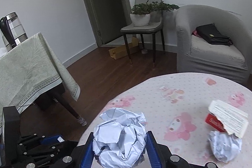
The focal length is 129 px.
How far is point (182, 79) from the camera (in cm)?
30.1
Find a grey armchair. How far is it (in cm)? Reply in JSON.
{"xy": [216, 53], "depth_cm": 69.8}
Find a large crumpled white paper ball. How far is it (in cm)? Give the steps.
Position in the image: (121, 144)
Edge pixels: (93, 139), (145, 143)
Span in the image = √((145 - 93)² + (143 - 139)²) = 52 px
True span ≈ 4.3 cm
Depth = focal length · true span / span in the image = 129 · 4.3 / 52 = 10.7 cm
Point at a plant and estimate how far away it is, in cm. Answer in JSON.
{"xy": [142, 8], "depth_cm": 98.5}
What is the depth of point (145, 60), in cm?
149.8
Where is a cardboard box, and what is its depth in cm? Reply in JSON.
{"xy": [121, 49], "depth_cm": 174.4}
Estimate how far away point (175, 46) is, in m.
1.454
